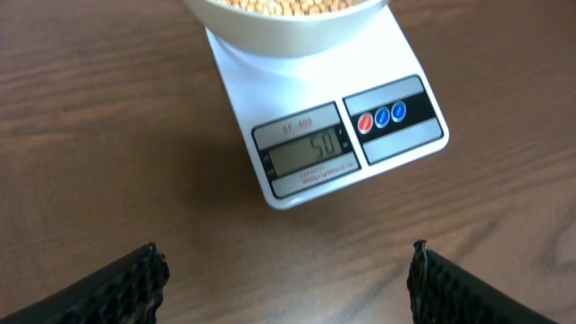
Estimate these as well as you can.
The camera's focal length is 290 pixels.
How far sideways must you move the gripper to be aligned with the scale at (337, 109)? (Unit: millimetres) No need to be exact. 36 mm to the right
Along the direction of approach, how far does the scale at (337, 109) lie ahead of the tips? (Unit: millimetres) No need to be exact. 146 mm
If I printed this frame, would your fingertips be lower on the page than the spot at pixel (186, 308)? no
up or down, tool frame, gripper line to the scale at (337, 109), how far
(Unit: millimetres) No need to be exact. 11 mm up
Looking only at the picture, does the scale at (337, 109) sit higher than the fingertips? yes
